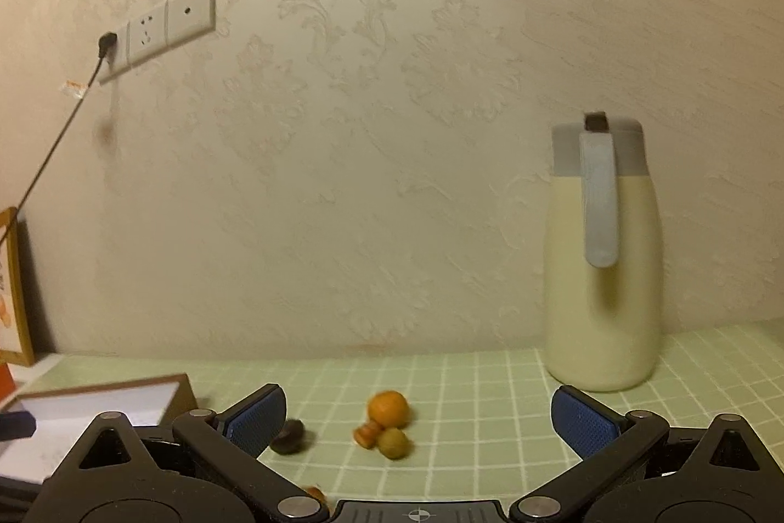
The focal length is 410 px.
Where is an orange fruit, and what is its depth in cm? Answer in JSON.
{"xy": [387, 407], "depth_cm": 36.0}
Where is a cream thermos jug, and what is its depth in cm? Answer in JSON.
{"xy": [604, 250], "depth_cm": 29.5}
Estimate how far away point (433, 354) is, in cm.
54.0
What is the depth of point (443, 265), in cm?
50.4
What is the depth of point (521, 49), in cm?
41.3
